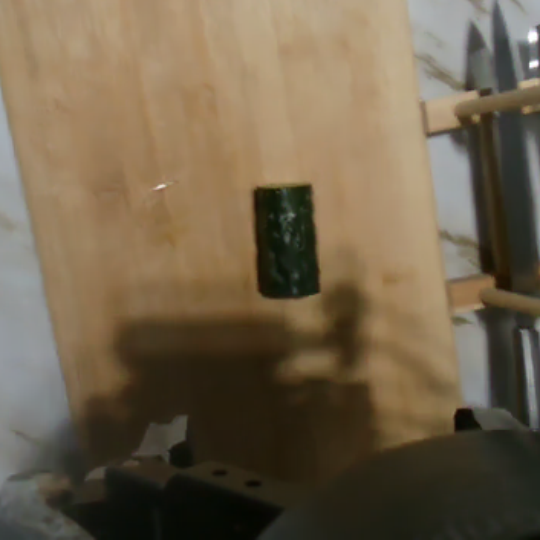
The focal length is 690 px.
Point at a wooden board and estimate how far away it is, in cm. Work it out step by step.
Position in the image: (191, 95)
Endpoints: (39, 252), (431, 196)
Span in the image = sqrt((431 - 39)^2 + (252 - 196)^2) = 396 px
Physical span: about 23.3 cm
Depth = focal length * physical span / span in the image = 690 * 23.3 / 396 = 40.6 cm
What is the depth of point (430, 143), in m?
0.430
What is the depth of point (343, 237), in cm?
41.2
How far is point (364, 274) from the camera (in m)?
0.416
